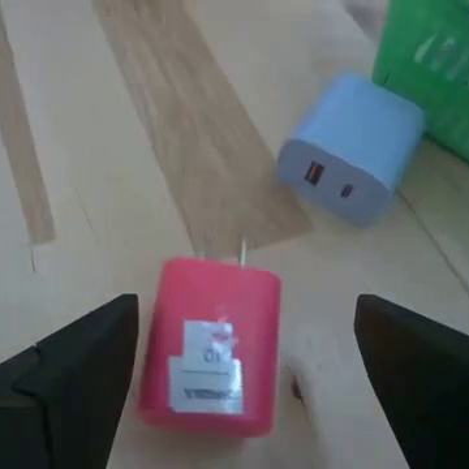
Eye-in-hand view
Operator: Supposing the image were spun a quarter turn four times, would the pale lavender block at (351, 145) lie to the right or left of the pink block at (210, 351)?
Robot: right
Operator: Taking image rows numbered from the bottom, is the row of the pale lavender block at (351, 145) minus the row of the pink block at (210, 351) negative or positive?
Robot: positive
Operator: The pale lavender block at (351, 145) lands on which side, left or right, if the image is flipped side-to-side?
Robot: left
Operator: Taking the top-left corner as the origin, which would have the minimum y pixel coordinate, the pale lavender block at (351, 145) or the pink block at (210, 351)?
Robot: the pale lavender block
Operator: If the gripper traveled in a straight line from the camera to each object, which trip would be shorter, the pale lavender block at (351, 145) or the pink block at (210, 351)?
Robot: the pink block
